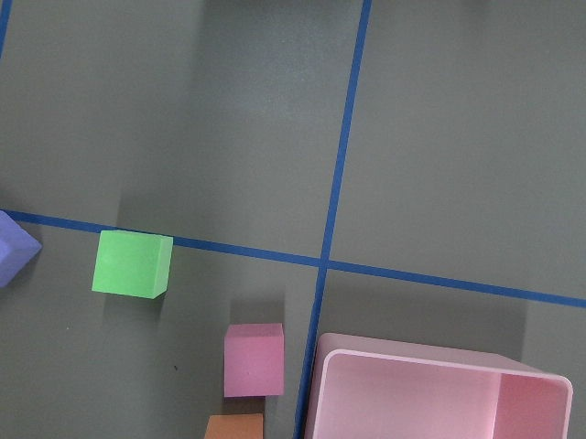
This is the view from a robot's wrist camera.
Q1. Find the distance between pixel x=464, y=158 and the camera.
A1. 50.4cm

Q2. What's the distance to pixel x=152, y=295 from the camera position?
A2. 41.7cm

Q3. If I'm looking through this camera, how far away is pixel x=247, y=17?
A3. 48.9cm

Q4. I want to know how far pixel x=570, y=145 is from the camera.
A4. 51.4cm

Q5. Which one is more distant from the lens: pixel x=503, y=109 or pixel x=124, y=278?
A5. pixel x=503, y=109

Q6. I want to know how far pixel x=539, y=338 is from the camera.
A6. 50.7cm

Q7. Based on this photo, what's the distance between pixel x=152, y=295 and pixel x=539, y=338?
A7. 45.0cm

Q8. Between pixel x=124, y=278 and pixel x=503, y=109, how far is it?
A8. 47.0cm

